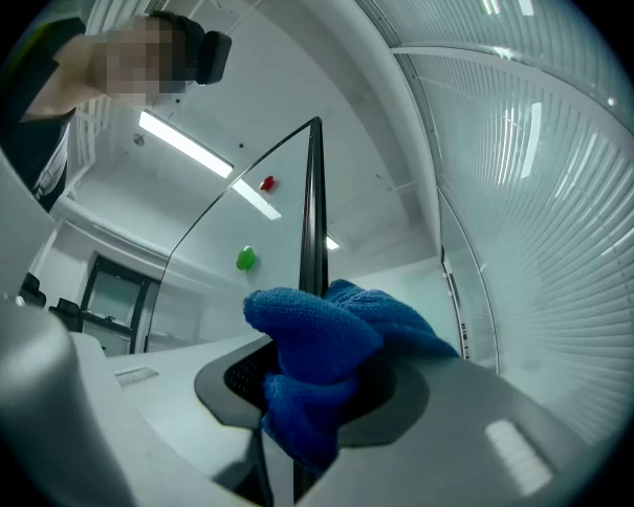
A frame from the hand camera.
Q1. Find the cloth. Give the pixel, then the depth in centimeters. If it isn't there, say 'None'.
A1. (x=326, y=350), 6.2 cm

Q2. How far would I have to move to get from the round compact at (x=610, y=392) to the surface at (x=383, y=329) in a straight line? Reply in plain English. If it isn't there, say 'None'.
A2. None

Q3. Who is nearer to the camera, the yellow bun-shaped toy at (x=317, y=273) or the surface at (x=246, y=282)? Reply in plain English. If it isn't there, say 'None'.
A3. None

